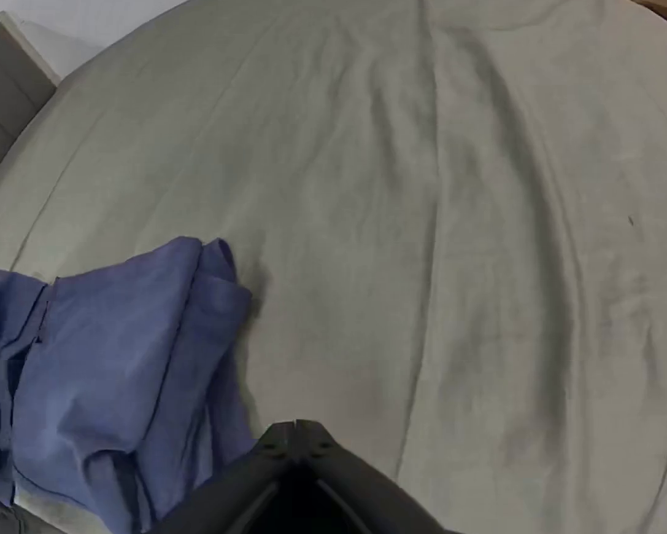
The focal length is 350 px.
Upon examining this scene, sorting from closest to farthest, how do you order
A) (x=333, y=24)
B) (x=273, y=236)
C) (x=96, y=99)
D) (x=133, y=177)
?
(x=273, y=236)
(x=133, y=177)
(x=333, y=24)
(x=96, y=99)

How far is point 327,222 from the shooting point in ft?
0.705

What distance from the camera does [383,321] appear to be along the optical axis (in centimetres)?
17.5

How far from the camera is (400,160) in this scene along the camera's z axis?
227 mm

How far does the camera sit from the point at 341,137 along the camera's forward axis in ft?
0.827

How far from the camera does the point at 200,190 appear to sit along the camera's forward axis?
26.5cm

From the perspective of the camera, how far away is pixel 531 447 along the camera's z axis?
0.127 m

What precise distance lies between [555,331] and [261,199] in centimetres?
20.0

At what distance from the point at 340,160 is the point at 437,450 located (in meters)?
0.190

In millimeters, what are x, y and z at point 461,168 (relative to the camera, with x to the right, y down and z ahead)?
(83, -63, 211)

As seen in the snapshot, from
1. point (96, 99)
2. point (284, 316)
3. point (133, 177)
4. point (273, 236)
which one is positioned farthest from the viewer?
point (96, 99)

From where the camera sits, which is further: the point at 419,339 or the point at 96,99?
the point at 96,99

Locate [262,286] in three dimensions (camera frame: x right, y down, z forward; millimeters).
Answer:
(-42, 12, 203)

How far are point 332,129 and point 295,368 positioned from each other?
0.181 m

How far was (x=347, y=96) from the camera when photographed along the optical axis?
0.278m

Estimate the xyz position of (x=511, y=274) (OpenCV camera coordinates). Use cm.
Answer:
(9.4, 0.3, 17.0)

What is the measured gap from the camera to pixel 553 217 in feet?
0.587

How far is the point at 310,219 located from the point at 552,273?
146 mm

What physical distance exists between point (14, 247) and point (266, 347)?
42.5 cm

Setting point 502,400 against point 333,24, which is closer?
point 502,400

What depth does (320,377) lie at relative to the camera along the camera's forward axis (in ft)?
0.553

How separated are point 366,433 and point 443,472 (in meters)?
0.040

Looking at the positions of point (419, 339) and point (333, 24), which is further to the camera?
point (333, 24)
